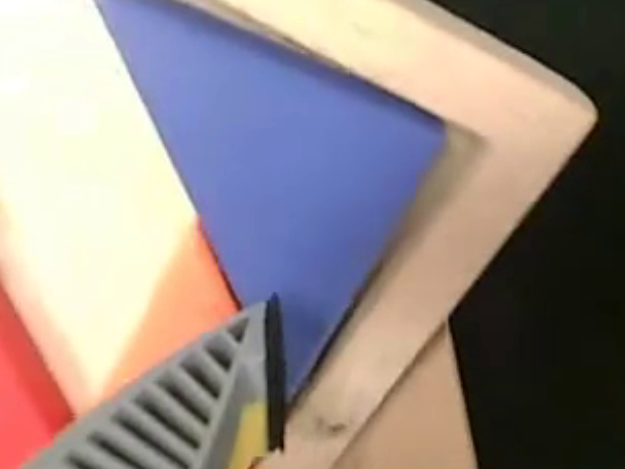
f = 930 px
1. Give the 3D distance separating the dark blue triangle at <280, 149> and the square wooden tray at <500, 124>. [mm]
Approximately 29 millimeters.
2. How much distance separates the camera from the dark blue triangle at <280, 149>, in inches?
I'd say 4.8 inches.
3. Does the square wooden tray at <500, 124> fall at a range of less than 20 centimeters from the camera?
yes
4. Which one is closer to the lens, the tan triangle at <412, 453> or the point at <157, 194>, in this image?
The point at <157, 194> is closer to the camera.
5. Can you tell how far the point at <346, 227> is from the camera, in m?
Depth: 0.127 meters.
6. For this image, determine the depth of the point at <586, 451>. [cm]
Somewhere near 15.3 centimeters.
